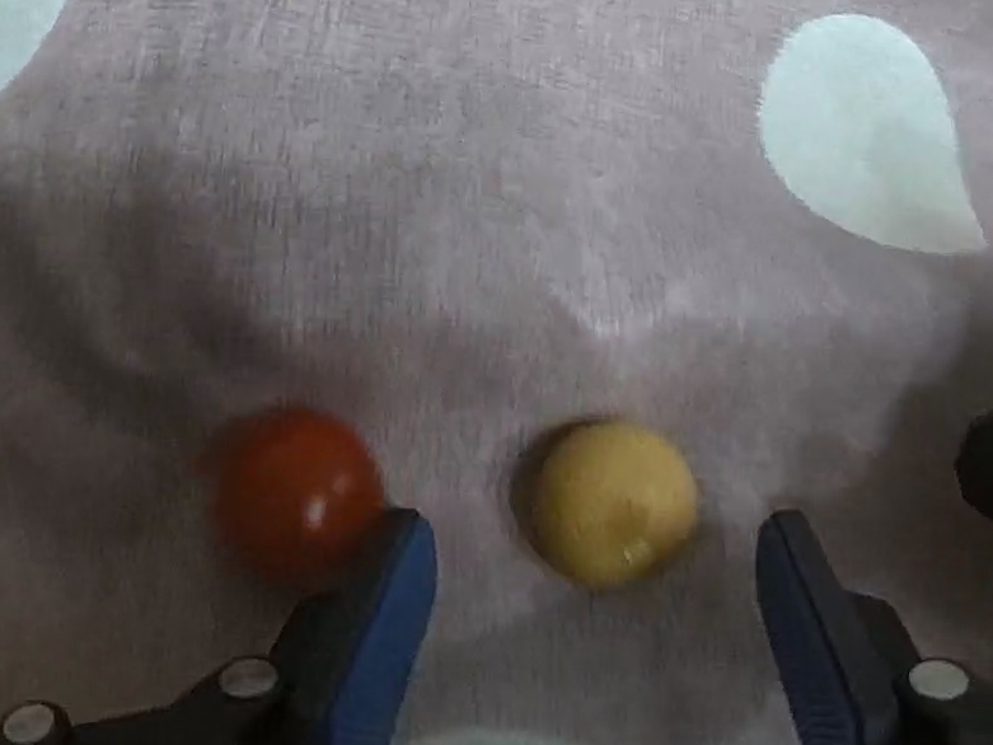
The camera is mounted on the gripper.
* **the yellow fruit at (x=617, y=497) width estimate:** 2.7 cm.
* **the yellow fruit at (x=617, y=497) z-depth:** 11.8 cm.
